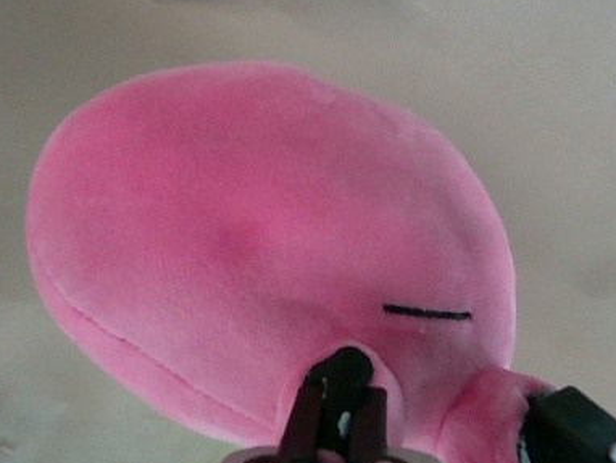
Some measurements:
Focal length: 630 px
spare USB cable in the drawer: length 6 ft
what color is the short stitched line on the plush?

black

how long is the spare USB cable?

6 ft

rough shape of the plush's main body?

rounded oval

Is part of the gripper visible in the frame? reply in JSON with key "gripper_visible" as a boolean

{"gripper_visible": true}

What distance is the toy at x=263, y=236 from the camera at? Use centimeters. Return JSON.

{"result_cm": 16.7}

